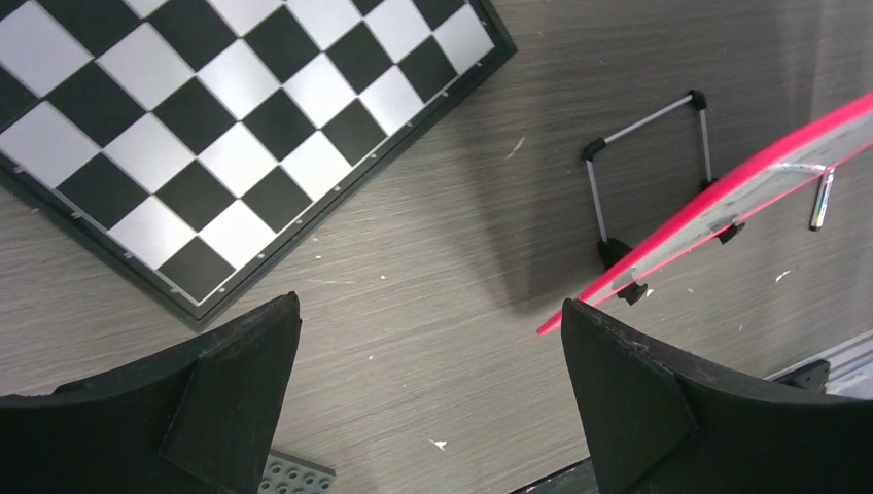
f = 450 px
gripper approach distance the board at (204, 115) (centimeters):
16.1
the board at (204, 115) offset from gripper (L/R) (centimeters; count right as positive):
-14.3
